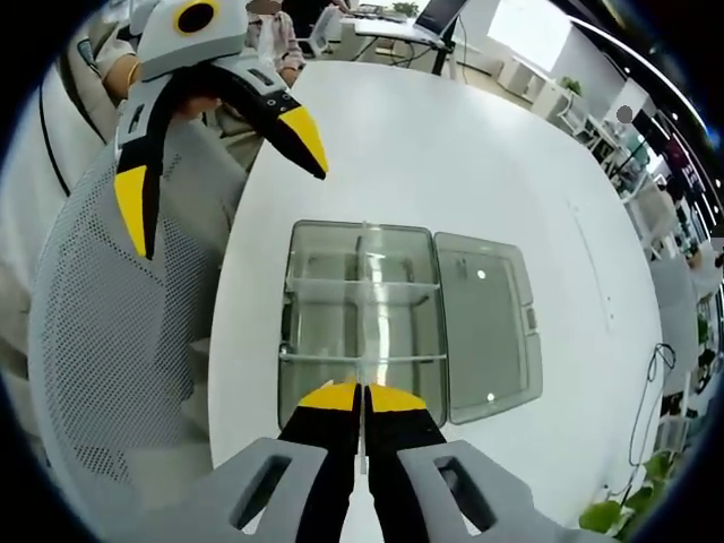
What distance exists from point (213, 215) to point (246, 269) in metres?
0.086

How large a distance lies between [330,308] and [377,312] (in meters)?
0.041

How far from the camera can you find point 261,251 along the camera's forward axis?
223 mm

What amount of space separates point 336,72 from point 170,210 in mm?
508

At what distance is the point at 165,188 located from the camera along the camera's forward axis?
0.166 meters

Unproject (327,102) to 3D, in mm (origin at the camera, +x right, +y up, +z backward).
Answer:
(-64, 318, -348)

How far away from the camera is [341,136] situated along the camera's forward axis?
1.003ft

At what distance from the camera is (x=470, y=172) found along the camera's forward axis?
1.015 feet

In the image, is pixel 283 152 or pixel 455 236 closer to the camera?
pixel 283 152

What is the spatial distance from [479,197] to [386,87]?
1.125 feet

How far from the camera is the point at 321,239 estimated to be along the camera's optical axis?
8.15 inches

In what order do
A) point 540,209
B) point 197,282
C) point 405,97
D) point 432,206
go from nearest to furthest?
point 197,282 < point 432,206 < point 540,209 < point 405,97

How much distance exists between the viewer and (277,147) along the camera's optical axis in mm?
127

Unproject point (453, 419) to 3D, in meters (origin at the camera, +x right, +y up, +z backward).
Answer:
(0.066, -0.105, -0.145)

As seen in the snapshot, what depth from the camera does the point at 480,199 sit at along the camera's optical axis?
288mm

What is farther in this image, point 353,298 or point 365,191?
point 365,191

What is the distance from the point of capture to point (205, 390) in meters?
0.181

